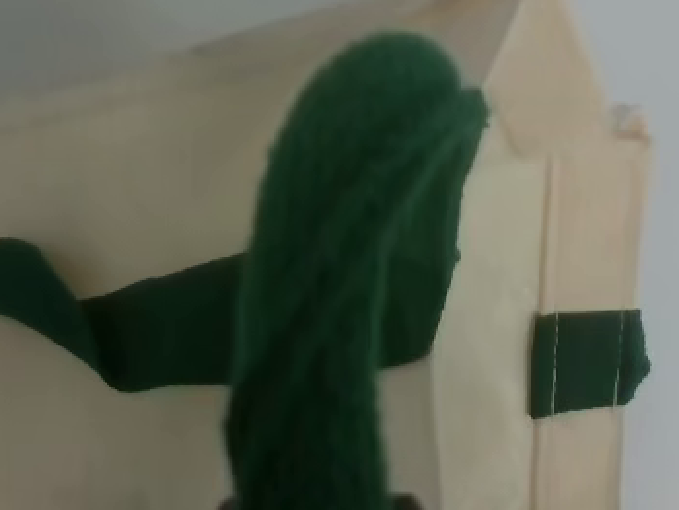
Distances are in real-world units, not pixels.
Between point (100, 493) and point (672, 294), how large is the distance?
246mm

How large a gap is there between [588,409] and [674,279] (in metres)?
0.073

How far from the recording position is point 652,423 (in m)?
0.481

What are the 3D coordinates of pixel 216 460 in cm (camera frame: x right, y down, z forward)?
(-4.5, 7.6, 43.3)

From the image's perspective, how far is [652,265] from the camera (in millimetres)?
497

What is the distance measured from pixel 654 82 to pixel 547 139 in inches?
3.31

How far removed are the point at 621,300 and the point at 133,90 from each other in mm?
212

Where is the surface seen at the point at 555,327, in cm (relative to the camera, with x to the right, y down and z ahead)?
(8.4, 2.8, 46.2)

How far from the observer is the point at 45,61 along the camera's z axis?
48.6cm

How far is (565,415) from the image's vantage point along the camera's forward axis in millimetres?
459

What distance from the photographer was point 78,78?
1.572ft

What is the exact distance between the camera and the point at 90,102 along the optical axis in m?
0.468

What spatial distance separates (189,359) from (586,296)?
0.526 feet

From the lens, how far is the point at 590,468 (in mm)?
462

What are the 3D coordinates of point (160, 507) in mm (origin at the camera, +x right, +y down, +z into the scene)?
(-66, 93, 430)

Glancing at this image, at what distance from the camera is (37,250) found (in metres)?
0.447

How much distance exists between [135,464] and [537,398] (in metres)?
0.155

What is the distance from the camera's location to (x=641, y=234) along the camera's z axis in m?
0.492
